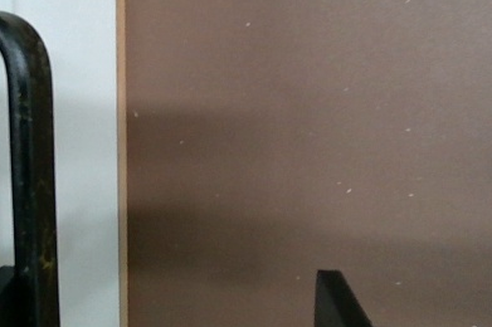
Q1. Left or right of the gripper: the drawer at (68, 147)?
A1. left

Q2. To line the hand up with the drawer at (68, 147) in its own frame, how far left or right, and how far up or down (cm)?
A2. left: 5.5 cm, up: 3.9 cm

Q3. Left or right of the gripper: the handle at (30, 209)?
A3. left

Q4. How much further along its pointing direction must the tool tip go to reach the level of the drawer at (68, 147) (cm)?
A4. 7.5 cm

